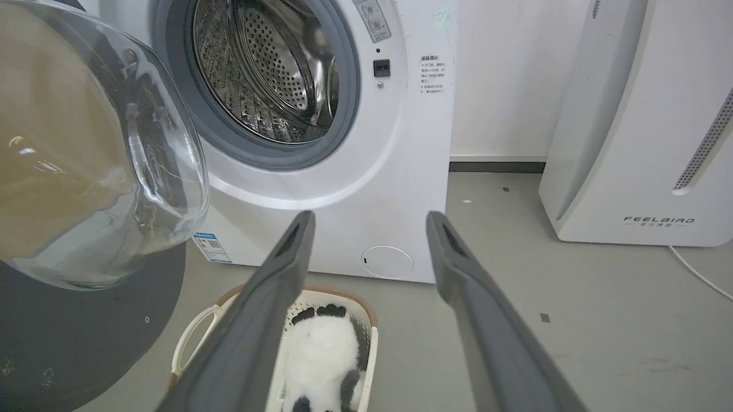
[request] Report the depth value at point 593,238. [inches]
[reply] The camera is 26.6 in from point 593,238.
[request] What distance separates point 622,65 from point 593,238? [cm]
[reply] ~40.4 cm
